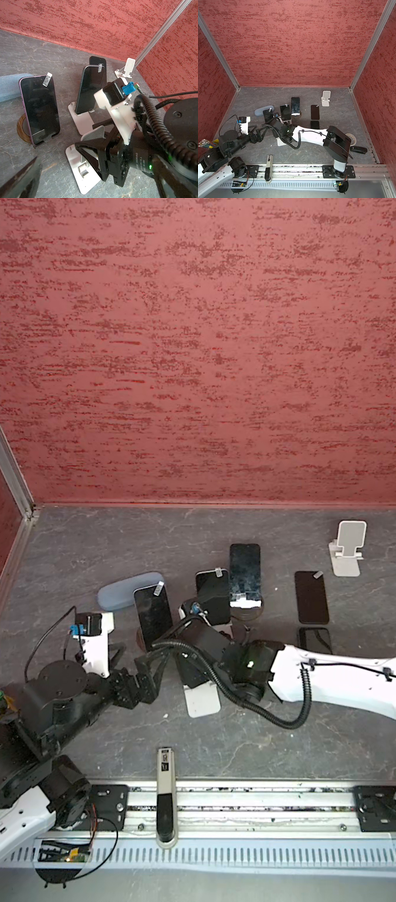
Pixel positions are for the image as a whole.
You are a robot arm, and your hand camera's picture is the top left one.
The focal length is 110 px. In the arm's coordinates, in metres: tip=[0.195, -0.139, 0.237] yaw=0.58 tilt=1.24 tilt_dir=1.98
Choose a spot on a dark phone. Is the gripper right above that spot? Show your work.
Dark phone: at (90, 89)
Where the gripper would land: (49, 189)
Offset right in the picture ≈ 0.039 m
Offset up in the picture ≈ 0.208 m
Picture right, in the arm's axes = (cos(yaw), sin(yaw)) = (cos(0.58), sin(0.58)) = (0.836, 0.548)
Picture up, in the arm's axes = (-sin(yaw), cos(yaw)) = (-0.548, 0.836)
Move = offset right · picture right + offset up · picture up = 0.039 · (0.836, 0.548) + 0.208 · (-0.548, 0.836) = (-0.081, 0.195) m
Target = tip + move = (0.195, -0.139) + (-0.081, 0.195) = (0.114, 0.056) m
Distance to move = √((-0.081)² + 0.195²) = 0.211 m
Lined up (within 0.02 m)? 0.211 ≥ 0.02, so no
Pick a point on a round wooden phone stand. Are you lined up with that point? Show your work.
Round wooden phone stand: at (22, 126)
Where the gripper would land: (49, 189)
Offset right in the picture ≈ -0.100 m
Offset up in the picture ≈ 0.117 m
Picture right, in the arm's axes = (cos(yaw), sin(yaw)) = (cos(0.58), sin(0.58)) = (0.836, 0.548)
Picture up, in the arm's axes = (-sin(yaw), cos(yaw)) = (-0.548, 0.836)
Move = offset right · picture right + offset up · picture up = -0.100 · (0.836, 0.548) + 0.117 · (-0.548, 0.836) = (-0.148, 0.043) m
Target = tip + move = (0.195, -0.139) + (-0.148, 0.043) = (0.047, -0.096) m
Distance to move = √((-0.148)² + 0.043²) = 0.154 m
Lined up (within 0.02 m)? 0.154 ≥ 0.02, so no
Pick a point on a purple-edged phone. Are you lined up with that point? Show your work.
Purple-edged phone: at (39, 110)
Where the gripper would land: (49, 189)
Offset right in the picture ≈ -0.069 m
Offset up in the picture ≈ 0.124 m
Picture right, in the arm's axes = (cos(yaw), sin(yaw)) = (cos(0.58), sin(0.58)) = (0.836, 0.548)
Picture up, in the arm's axes = (-sin(yaw), cos(yaw)) = (-0.548, 0.836)
Move = offset right · picture right + offset up · picture up = -0.069 · (0.836, 0.548) + 0.124 · (-0.548, 0.836) = (-0.126, 0.066) m
Target = tip + move = (0.195, -0.139) + (-0.126, 0.066) = (0.069, -0.073) m
Distance to move = √((-0.126)² + 0.066²) = 0.142 m
Lined up (within 0.02 m)? 0.142 ≥ 0.02, so no
